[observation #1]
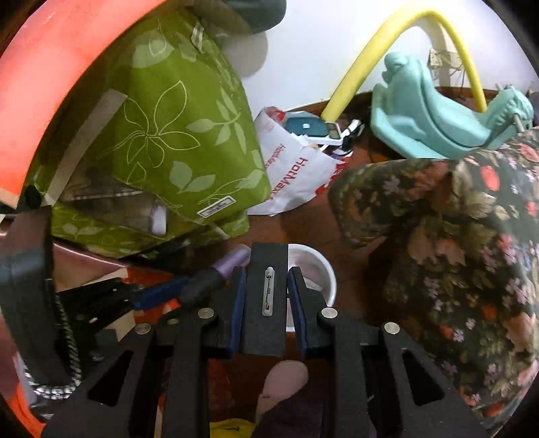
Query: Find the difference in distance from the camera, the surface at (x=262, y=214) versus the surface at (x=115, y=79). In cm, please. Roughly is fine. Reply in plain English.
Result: Seen from the camera, the surface at (x=262, y=214) lies further off than the surface at (x=115, y=79) by about 57 centimeters.
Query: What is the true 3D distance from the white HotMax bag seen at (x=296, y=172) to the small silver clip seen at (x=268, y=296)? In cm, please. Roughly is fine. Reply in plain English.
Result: Taking depth into account, the white HotMax bag seen at (x=296, y=172) and the small silver clip seen at (x=268, y=296) are 46 centimeters apart.
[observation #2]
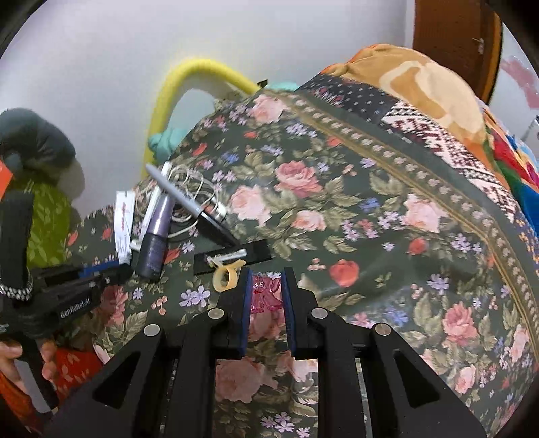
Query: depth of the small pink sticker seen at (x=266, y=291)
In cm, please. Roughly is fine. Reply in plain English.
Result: From the viewpoint of this photo, the small pink sticker seen at (x=266, y=291) is 16 centimeters away.
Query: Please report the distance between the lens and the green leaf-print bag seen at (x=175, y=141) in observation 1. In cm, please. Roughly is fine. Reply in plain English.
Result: Seen from the camera, the green leaf-print bag seen at (x=175, y=141) in observation 1 lies at a depth of 18 centimeters.
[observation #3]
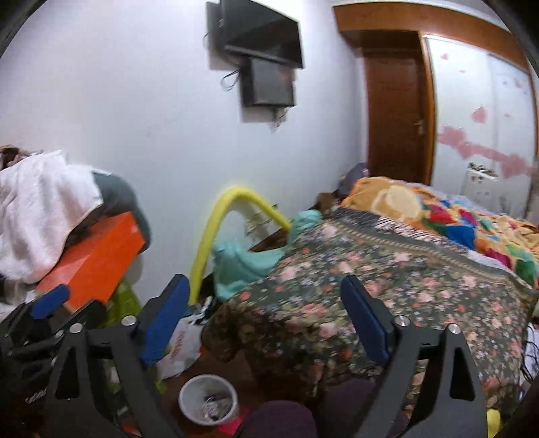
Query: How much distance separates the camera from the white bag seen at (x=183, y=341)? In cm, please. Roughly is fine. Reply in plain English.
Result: Seen from the camera, the white bag seen at (x=183, y=341) lies at a depth of 70 centimeters.
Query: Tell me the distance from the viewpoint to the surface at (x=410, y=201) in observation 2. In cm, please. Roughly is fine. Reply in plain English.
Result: The camera is separated from the surface at (x=410, y=201) in observation 2 by 20 centimeters.
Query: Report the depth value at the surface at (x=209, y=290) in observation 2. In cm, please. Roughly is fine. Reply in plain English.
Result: The estimated depth of the surface at (x=209, y=290) in observation 2 from the camera is 17 centimeters.
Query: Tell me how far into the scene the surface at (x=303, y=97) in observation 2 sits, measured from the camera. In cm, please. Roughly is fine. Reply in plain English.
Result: The camera is separated from the surface at (x=303, y=97) in observation 2 by 30 centimeters.
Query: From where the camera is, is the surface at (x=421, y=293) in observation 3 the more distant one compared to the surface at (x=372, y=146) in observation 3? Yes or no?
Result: no
